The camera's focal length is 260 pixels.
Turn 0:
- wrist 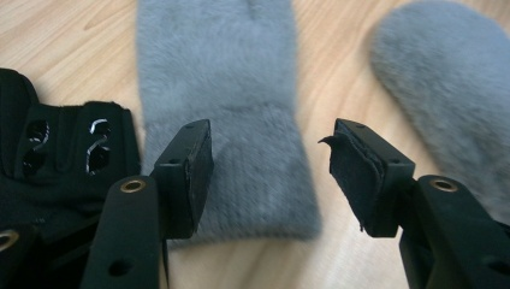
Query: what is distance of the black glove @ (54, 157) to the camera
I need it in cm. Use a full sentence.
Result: In this image, the depth of the black glove @ (54, 157) is roughly 13.4 centimetres.
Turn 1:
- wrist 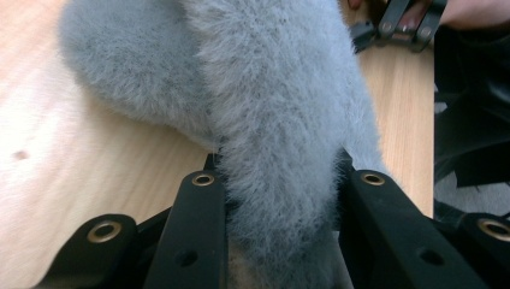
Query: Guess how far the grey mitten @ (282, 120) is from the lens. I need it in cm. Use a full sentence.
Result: The distance between the lens and the grey mitten @ (282, 120) is 7.6 centimetres.
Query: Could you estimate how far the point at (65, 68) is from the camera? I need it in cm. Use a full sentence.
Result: Looking through the camera, the point at (65, 68) is about 12.3 centimetres away.
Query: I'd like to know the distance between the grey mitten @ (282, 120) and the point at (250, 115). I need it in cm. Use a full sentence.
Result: The vector from the grey mitten @ (282, 120) to the point at (250, 115) has a length of 1.0 centimetres.
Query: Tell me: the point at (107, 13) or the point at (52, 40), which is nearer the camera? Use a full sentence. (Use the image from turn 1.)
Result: Weighing the point at (107, 13) against the point at (52, 40) for camera distance, the nearer is the point at (107, 13).
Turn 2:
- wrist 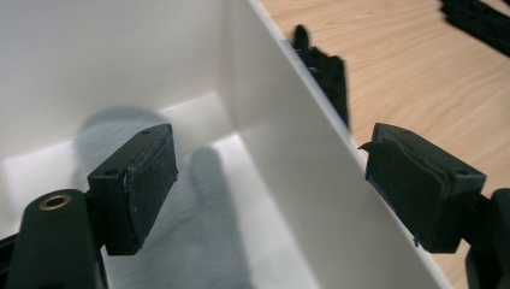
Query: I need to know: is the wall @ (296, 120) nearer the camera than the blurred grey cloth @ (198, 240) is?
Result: Yep.
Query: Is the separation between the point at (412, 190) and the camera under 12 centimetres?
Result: Yep.
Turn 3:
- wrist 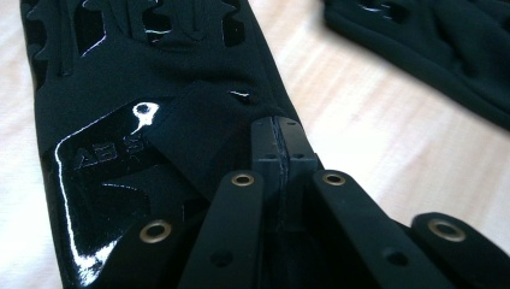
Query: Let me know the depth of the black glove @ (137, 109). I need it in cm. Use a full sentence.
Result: The camera is separated from the black glove @ (137, 109) by 9.5 centimetres.
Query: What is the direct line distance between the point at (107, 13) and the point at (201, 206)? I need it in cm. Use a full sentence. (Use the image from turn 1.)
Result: The 3D distance between the point at (107, 13) and the point at (201, 206) comes to 8.2 centimetres.
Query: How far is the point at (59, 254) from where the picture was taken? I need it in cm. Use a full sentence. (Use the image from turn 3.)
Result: The point at (59, 254) has a depth from the camera of 8.0 centimetres.
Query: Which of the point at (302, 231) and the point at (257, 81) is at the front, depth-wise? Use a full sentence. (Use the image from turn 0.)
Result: In the comparison between the point at (302, 231) and the point at (257, 81), the closer to the camera is the point at (302, 231).
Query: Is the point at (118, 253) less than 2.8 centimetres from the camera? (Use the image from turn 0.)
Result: Nope.
